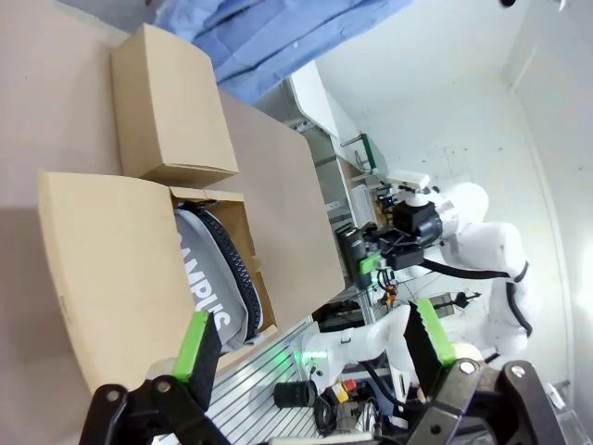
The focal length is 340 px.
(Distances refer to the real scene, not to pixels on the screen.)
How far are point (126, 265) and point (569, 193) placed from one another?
11.322 feet

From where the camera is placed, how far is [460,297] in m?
2.226

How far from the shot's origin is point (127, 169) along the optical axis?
436mm

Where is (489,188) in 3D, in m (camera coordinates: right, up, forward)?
(1.980, 0.397, 3.045)

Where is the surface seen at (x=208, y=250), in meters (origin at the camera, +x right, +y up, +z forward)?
(-0.116, -0.031, 0.437)

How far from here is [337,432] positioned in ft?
3.550

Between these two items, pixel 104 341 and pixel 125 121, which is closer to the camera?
pixel 104 341

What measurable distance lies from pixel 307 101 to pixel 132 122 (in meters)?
1.167

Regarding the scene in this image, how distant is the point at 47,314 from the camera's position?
29.1cm

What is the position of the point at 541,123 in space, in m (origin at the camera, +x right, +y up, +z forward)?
(2.434, 1.029, 2.600)

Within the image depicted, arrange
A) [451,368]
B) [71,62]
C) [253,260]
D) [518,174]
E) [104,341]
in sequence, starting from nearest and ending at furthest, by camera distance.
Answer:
[451,368] < [104,341] < [71,62] < [253,260] < [518,174]

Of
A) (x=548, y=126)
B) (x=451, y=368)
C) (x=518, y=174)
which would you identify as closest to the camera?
(x=451, y=368)

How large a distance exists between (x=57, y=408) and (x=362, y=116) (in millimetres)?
3790

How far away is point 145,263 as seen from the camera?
0.329m

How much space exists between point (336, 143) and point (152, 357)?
1.879 m

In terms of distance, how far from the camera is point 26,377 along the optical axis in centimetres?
23.9

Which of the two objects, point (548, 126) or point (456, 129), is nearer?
point (548, 126)

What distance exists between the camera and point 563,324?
2.553 meters

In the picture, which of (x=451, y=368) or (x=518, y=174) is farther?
(x=518, y=174)

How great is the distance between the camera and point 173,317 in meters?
0.343

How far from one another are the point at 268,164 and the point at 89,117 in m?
0.545

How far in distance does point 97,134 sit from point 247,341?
14.22 inches

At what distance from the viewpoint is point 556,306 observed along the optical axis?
8.565 ft
